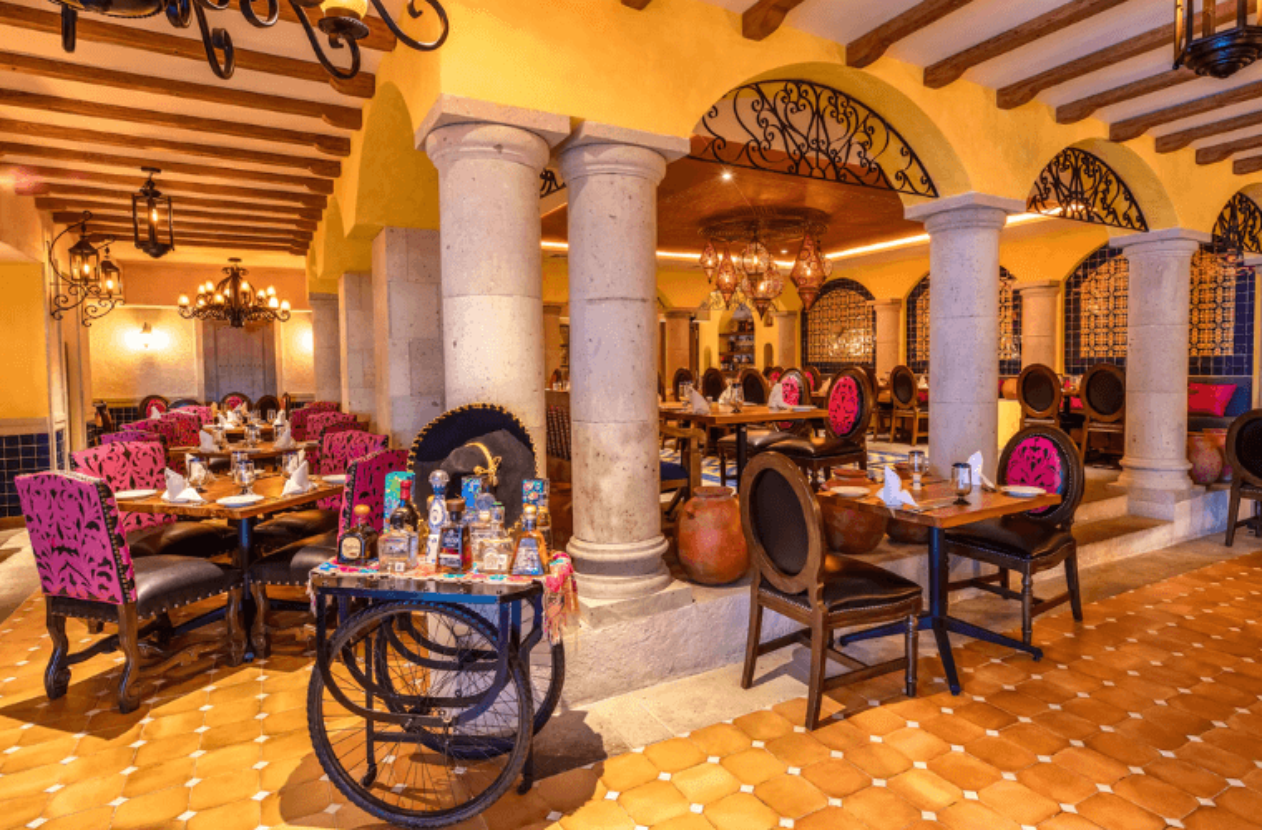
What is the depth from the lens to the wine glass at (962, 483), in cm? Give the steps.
Edges: (961, 462), (962, 504)
Real size across the line of sight ≈ 20.6 cm
Size in pixels = √((962 − 961)² + (504 − 462)²) = 42 px
Focal length ≈ 710 px
Depth = focal length × real size ÷ size in pixels = 710 × 20.6 ÷ 42 = 348.2 cm
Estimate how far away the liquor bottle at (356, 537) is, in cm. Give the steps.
Edges: (359, 504), (356, 565)
Real size across the line of sight ≈ 20.0 cm
Size in pixels = √((359 − 356)² + (565 − 504)²) = 61 px
Depth = focal length × real size ÷ size in pixels = 710 × 20.0 ÷ 61 = 232.8 cm
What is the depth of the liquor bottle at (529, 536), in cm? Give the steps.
Edges: (532, 504), (524, 575)
Real size across the line of sight ≈ 22.6 cm
Size in pixels = √((532 − 524)² + (575 − 504)²) = 71 px
Depth = focal length × real size ÷ size in pixels = 710 × 22.6 ÷ 71 = 226.0 cm
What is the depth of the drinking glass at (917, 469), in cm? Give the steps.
Edges: (916, 449), (918, 489)
Real size across the line of sight ≈ 21.7 cm
Size in pixels = √((918 − 916)² + (489 − 449)²) = 40 px
Depth = focal length × real size ÷ size in pixels = 710 × 21.7 ÷ 40 = 385.2 cm
